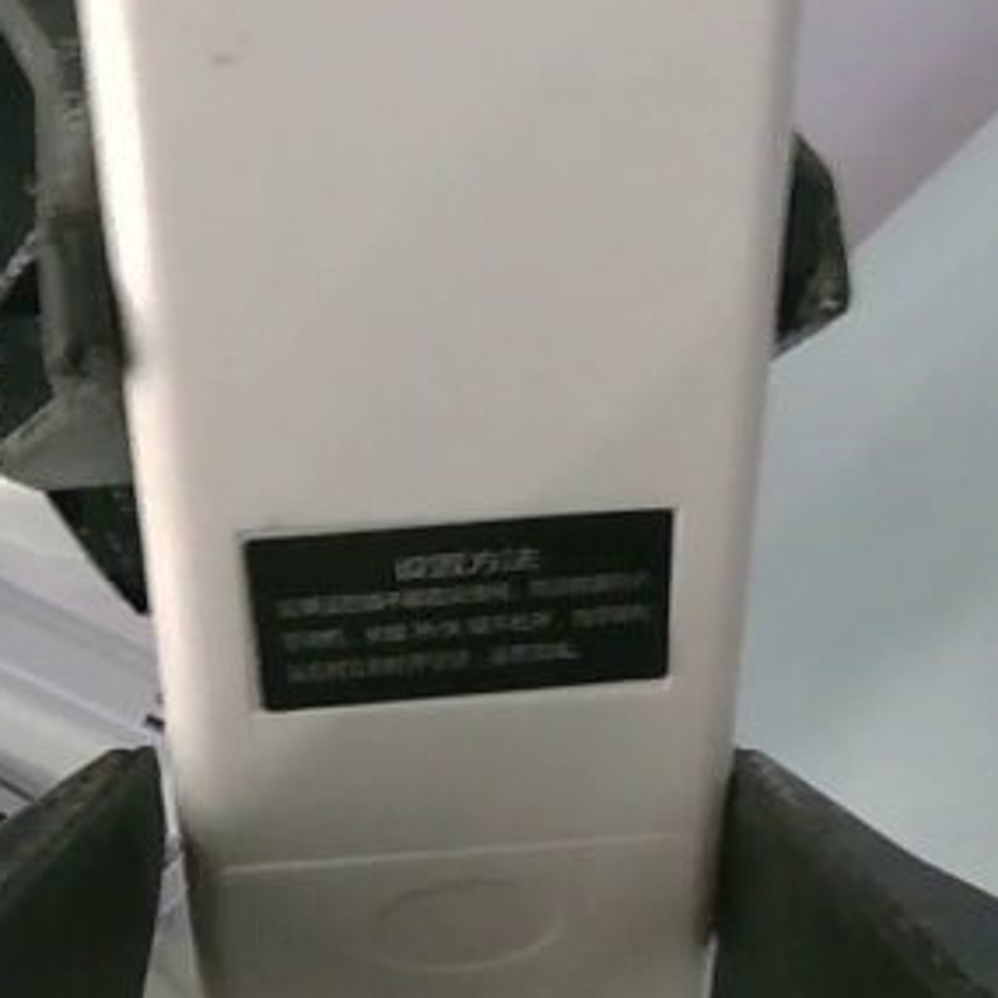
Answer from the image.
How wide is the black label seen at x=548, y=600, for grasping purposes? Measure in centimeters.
1.5 centimeters

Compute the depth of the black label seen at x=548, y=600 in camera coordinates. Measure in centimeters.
11.9 centimeters

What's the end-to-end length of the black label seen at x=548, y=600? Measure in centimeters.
3.6 centimeters

